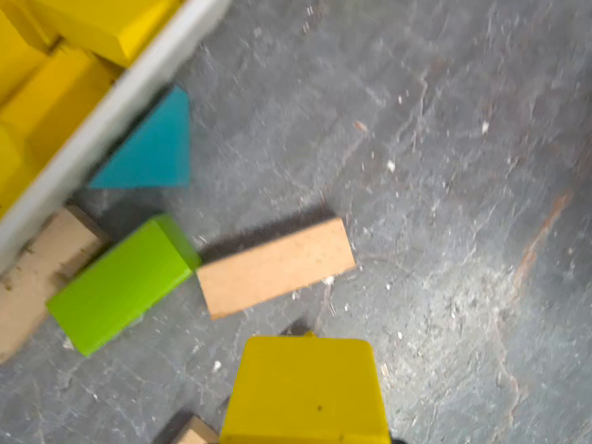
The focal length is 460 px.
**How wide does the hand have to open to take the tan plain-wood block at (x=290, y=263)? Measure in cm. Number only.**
2.4

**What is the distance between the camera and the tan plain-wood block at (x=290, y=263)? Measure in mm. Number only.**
218

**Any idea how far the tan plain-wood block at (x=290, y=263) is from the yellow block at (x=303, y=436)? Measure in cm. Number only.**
14.2

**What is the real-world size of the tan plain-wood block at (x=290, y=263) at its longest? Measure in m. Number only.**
0.073

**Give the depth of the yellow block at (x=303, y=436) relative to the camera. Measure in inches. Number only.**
3.0

